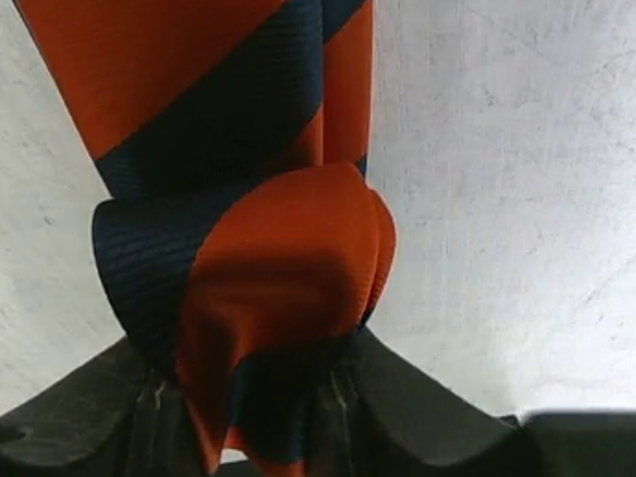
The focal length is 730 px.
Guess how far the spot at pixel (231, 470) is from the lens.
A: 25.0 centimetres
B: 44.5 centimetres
A: 25.0 centimetres

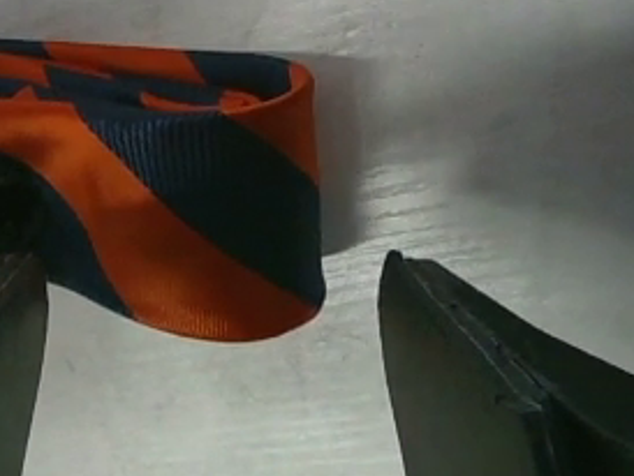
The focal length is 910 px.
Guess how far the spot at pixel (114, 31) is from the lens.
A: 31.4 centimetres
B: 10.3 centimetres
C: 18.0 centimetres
C: 18.0 centimetres

